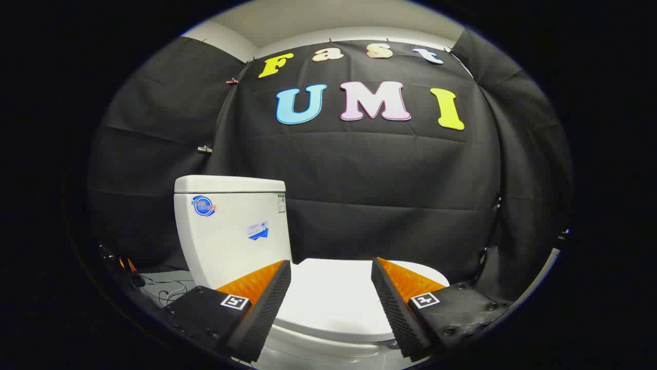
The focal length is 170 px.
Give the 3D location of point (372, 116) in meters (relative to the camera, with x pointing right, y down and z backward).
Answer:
(0.204, -0.439, -0.758)

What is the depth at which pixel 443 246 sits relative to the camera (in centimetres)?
67.0

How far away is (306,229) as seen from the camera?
0.814 m

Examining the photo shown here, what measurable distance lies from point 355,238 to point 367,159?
0.427m

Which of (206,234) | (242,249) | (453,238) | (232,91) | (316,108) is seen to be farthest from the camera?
(232,91)

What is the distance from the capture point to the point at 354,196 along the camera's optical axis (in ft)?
2.521

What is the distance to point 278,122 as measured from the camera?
0.862 metres

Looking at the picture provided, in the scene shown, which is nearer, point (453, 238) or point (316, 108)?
point (453, 238)

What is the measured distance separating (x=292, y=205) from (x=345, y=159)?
0.367 metres

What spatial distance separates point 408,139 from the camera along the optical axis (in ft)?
2.362

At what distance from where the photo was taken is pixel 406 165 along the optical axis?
0.722 m

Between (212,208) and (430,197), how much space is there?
810 millimetres

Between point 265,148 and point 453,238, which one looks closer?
point 453,238

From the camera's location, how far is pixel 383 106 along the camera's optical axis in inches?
29.50

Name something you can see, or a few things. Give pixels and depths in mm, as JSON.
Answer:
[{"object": "black cloth booth wall", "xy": [390, 205], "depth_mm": 735}, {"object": "white tank", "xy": [231, 231], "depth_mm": 283}]

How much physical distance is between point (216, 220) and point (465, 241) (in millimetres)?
1016

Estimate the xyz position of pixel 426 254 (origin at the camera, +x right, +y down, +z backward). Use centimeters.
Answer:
(46.3, 35.2, -68.9)

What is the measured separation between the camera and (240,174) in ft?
2.971
